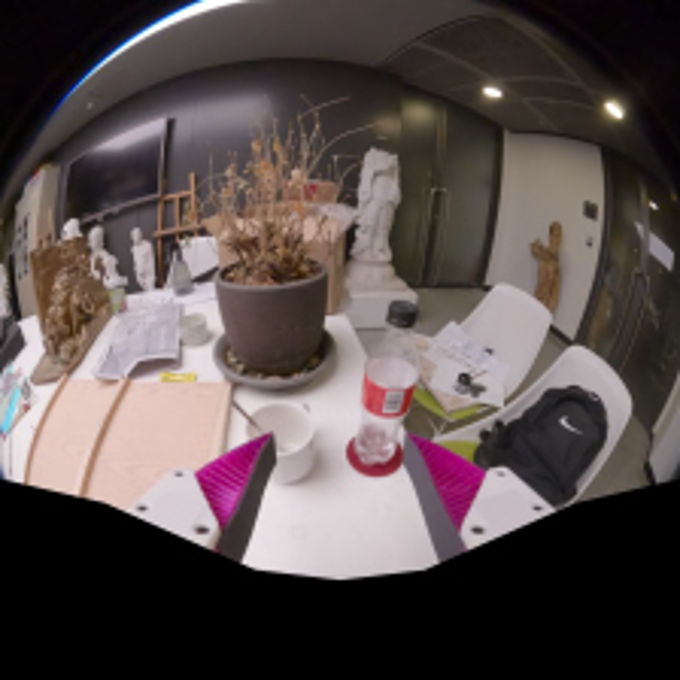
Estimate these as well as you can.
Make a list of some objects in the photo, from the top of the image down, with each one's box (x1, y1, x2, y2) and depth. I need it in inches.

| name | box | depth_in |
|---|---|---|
| white statue | [352, 149, 401, 264] | 73.5 |
| wooden statue | [531, 222, 562, 313] | 86.0 |
| white statue | [131, 228, 155, 291] | 68.4 |
| dark gray plant pot | [216, 267, 328, 376] | 17.4 |
| white chair | [461, 282, 552, 395] | 39.9 |
| clear plastic bottle | [352, 301, 419, 464] | 10.2 |
| white cup | [246, 401, 316, 486] | 14.2 |
| red coaster | [346, 440, 404, 477] | 14.5 |

